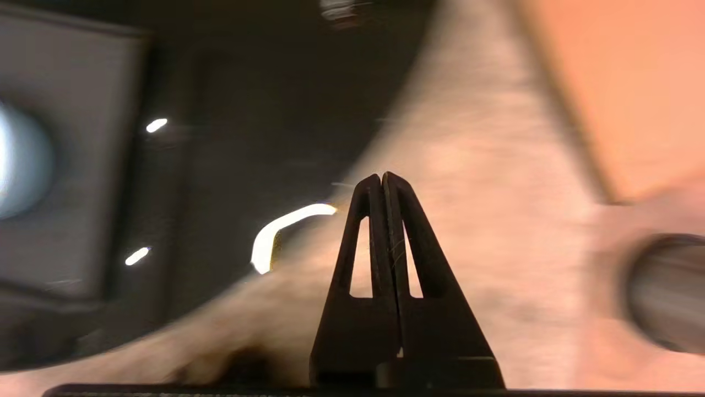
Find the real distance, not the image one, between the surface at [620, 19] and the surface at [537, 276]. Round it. About 49 centimetres, straight-line.
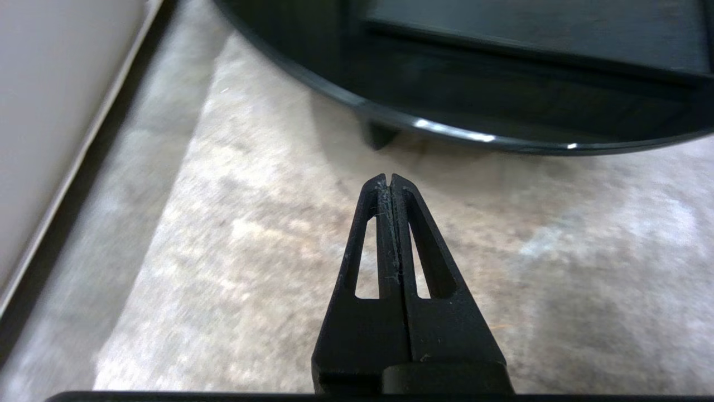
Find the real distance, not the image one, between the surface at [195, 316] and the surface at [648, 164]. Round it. About 101 centimetres, straight-line.
